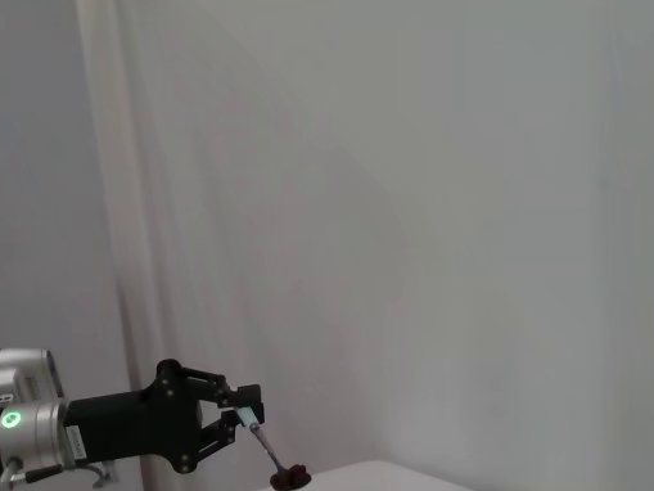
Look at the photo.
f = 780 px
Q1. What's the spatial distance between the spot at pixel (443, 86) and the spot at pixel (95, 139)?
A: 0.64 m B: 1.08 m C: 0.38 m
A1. B

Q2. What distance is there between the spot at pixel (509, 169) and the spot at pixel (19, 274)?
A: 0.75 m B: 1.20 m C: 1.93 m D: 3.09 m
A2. B

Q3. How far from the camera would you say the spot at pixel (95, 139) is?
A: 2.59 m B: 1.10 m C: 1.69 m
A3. C

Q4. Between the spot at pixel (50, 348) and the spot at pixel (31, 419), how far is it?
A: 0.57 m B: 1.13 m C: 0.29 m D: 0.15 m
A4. B

